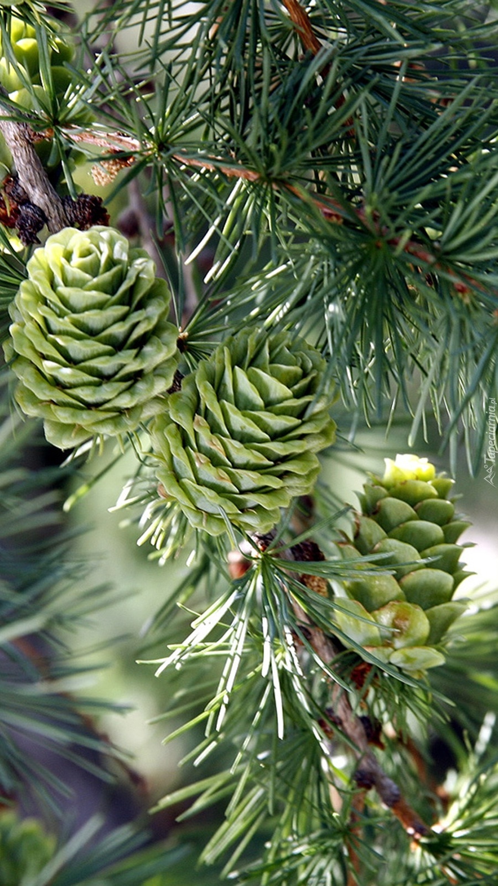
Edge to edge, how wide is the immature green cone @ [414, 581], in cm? 1.9 centimetres
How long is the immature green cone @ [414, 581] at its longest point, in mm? 32 millimetres
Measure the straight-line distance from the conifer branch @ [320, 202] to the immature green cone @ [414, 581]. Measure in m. 0.059 metres
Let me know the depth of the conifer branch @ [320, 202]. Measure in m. 0.164 metres
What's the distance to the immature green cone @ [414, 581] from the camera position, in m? 0.186 metres
